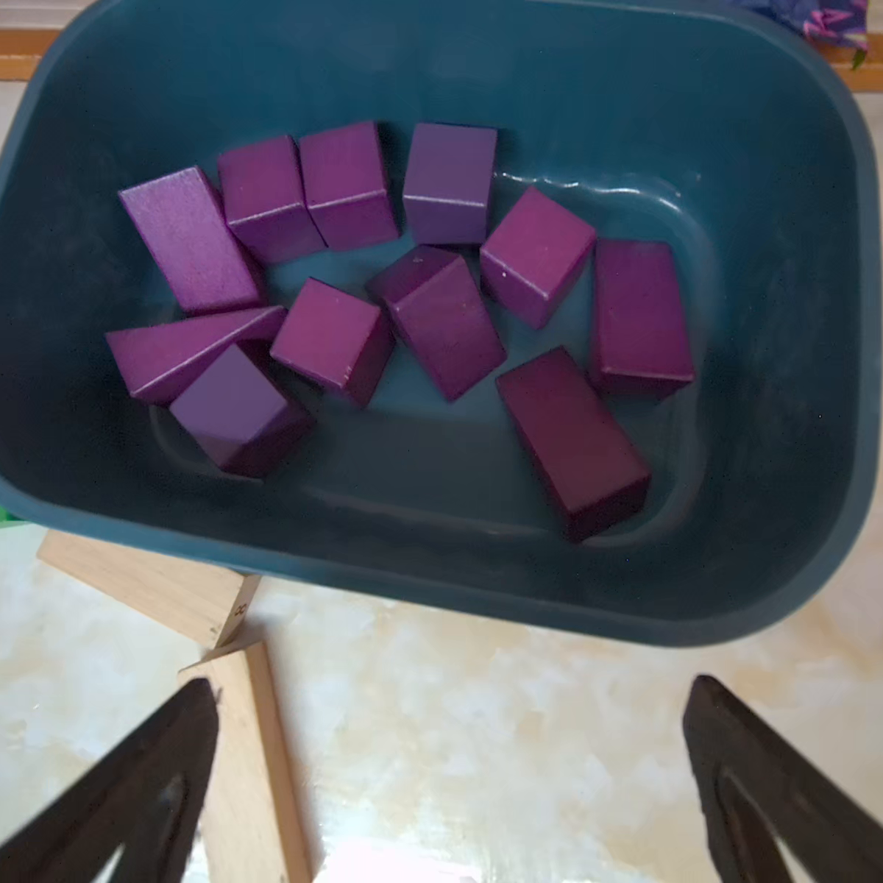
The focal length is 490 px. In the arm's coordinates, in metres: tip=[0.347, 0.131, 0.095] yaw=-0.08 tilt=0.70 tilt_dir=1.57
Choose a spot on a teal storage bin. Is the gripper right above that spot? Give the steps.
Teal storage bin: pixel (424, 593)
Where the gripper would land: (463, 635)
Offset right in the picture ~ -0.006 m
Offset up in the picture ~ 0.018 m
Picture right, in the arm's axes = (cos(yaw), sin(yaw)) = (cos(-0.08), sin(-0.08)) = (0.997, -0.080)
Picture up, in the arm's axes = (-sin(yaw), cos(yaw)) = (0.080, 0.997)
Move = offset right * picture right + offset up * picture up = -0.006 * (0.997, -0.080) + 0.018 * (0.080, 0.997) = (-0.005, 0.018) m
New position = tip + move = (0.347, 0.131) + (-0.005, 0.018) = (0.342, 0.149) m
Length of the move = sqrt((-0.005)**2 + 0.018**2) = 0.019 m
Lined up (within 0.02 m)? 0.019 < 0.02, so yes
